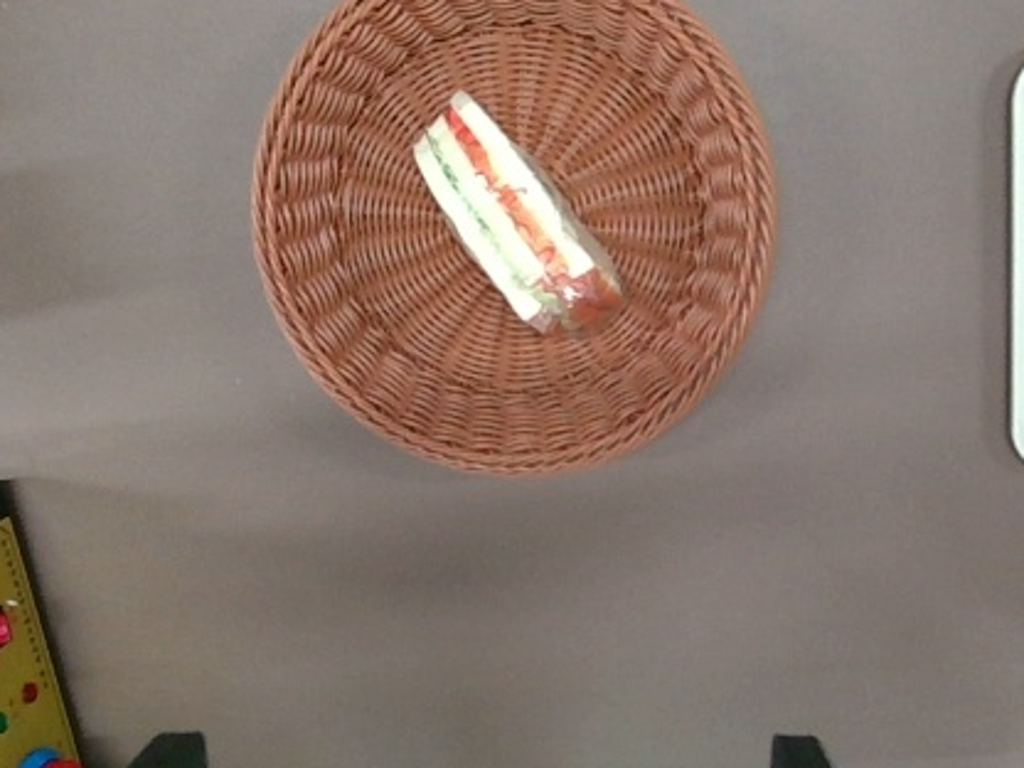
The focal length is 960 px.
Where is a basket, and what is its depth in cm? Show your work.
Pixel: (579, 55)
Edge pixels: (327, 19), (703, 395)
Size in the image = sqrt((703 - 327)**2 + (395 - 19)**2) = 532 px
True size ~ 28.9 cm
Depth = focal length * true size / size in the image = 960 * 28.9 / 532 = 52.2 cm
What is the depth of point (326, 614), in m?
0.668
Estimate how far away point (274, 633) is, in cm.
67.3
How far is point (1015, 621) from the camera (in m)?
0.658
